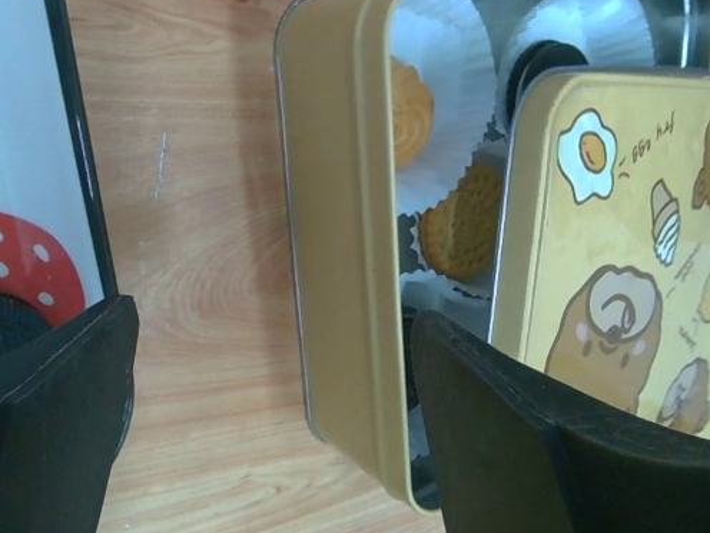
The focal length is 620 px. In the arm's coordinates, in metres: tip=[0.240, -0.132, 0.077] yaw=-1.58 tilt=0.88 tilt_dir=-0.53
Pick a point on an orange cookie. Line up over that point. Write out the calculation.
Orange cookie: pixel (412, 112)
Where the gripper would land: (165, 267)
Offset right in the picture ≈ 0.089 m
Offset up in the picture ≈ 0.055 m
Picture right, in the arm's axes = (cos(yaw), sin(yaw)) = (cos(-1.58), sin(-1.58)) = (-0.009, -1.000)
Picture up, in the arm's axes = (-sin(yaw), cos(yaw)) = (1.000, -0.009)
Move = offset right × picture right + offset up × picture up = 0.089 × (-0.009, -1.000) + 0.055 × (1.000, -0.009) = (0.054, -0.089) m
New position = tip + move = (0.240, -0.132) + (0.054, -0.089) = (0.294, -0.221) m
Length of the move = √(0.054² + (-0.089)²) = 0.104 m
Lined up to begin with (within 0.02 m)? 0.104 ≥ 0.02, so no
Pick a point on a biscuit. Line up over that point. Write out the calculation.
Biscuit: pixel (458, 224)
Where the gripper would land: (165, 267)
Offset right in the picture ≈ 0.116 m
Offset up in the picture ≈ 0.012 m
Picture right, in the arm's axes = (cos(yaw), sin(yaw)) = (cos(-1.58), sin(-1.58)) = (-0.009, -1.000)
Picture up, in the arm's axes = (-sin(yaw), cos(yaw)) = (1.000, -0.009)
Move = offset right × picture right + offset up × picture up = 0.116 × (-0.009, -1.000) + 0.012 × (1.000, -0.009) = (0.011, -0.116) m
New position = tip + move = (0.240, -0.132) + (0.011, -0.116) = (0.251, -0.248) m
Length of the move = √(0.011² + (-0.116)²) = 0.117 m
Lined up to begin with (within 0.02 m)? 0.117 ≥ 0.02, so no
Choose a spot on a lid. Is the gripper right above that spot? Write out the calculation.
Lid: pixel (644, 149)
Where the gripper would land: (165, 267)
Offset right in the picture ≈ 0.161 m
Offset up in the picture ≈ 0.043 m
Picture right, in the arm's axes = (cos(yaw), sin(yaw)) = (cos(-1.58), sin(-1.58)) = (-0.009, -1.000)
Picture up, in the arm's axes = (-sin(yaw), cos(yaw)) = (1.000, -0.009)
Move = offset right × picture right + offset up × picture up = 0.161 × (-0.009, -1.000) + 0.043 × (1.000, -0.009) = (0.042, -0.161) m
New position = tip + move = (0.240, -0.132) + (0.042, -0.161) = (0.282, -0.293) m
Length of the move = √(0.042² + (-0.161)²) = 0.166 m
Lined up (within 0.02 m)? 0.166 ≥ 0.02, so no
